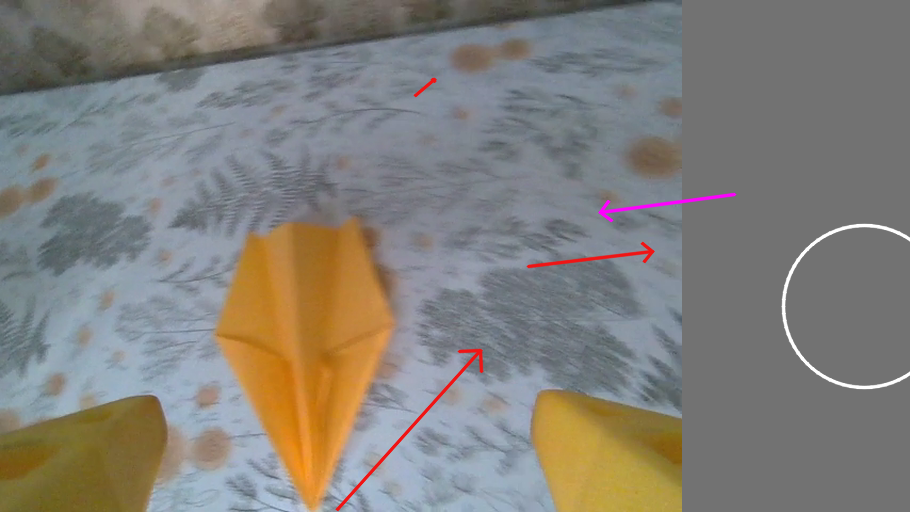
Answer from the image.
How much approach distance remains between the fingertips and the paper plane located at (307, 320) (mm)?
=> 177
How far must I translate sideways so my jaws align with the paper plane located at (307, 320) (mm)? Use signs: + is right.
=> -26
